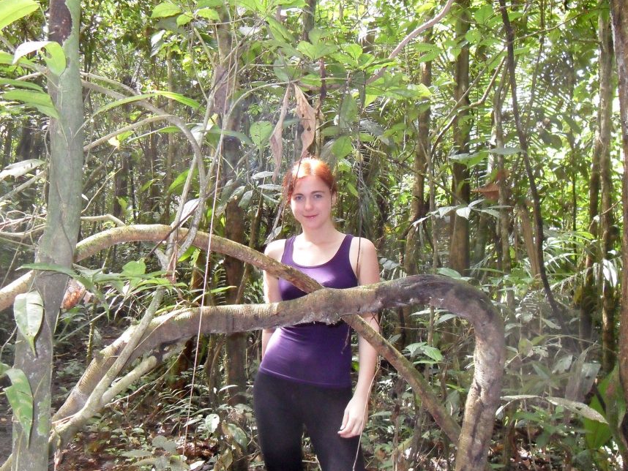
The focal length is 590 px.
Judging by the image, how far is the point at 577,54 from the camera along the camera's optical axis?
3.38 m

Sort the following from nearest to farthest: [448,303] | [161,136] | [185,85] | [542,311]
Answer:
[448,303]
[542,311]
[185,85]
[161,136]

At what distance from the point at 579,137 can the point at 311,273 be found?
11.2ft

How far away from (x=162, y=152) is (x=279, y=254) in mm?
4821

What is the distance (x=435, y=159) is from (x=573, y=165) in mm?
845

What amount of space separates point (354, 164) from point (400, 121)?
0.67m

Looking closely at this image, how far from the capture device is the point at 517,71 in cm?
424

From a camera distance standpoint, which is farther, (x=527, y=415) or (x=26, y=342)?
(x=527, y=415)

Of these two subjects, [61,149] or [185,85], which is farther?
[185,85]

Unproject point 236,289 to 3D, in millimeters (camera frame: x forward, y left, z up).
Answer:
(3407, 448, -309)

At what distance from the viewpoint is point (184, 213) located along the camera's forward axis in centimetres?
159

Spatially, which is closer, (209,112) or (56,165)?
(56,165)

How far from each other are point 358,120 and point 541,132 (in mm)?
1916

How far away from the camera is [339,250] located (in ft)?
7.19

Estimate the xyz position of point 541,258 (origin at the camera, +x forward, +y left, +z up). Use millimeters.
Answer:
(2249, -873, -88)

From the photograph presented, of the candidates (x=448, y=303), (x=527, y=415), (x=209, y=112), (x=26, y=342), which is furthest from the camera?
(x=527, y=415)

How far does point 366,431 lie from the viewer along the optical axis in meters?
3.22

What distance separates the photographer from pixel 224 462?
2688mm

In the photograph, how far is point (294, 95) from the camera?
191 cm

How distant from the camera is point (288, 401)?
7.26ft

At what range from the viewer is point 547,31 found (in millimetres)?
2669

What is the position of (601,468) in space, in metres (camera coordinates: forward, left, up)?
(2.34, -1.14, -0.92)

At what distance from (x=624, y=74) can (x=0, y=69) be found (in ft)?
5.04
